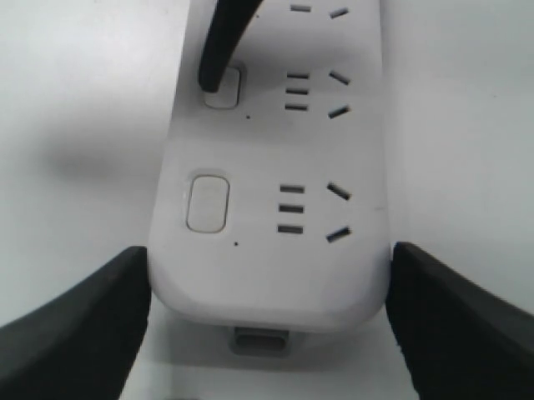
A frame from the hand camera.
**To point directly at the switches seen at (x=224, y=93), which way does the arm need to shift in the wrist camera view, upward or downward?**
To be aimed dead at the switches seen at (x=224, y=93), I should move in my camera view up.

**To point directly at the power strip seen at (x=275, y=274), which way does the arm need to shift in the wrist camera view, upward or downward?**
To be aimed dead at the power strip seen at (x=275, y=274), I should move in my camera view up.

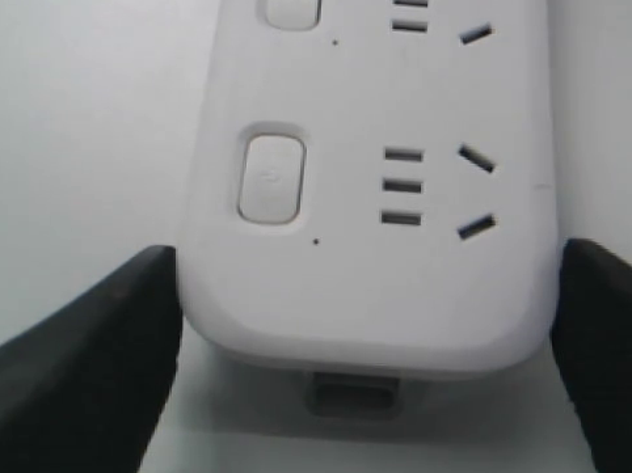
**To point directly at the strip seen at (x=379, y=121), which way does the arm need to shift in the wrist camera view, upward or downward?**
To be aimed dead at the strip seen at (x=379, y=121), I should move in my camera view up.

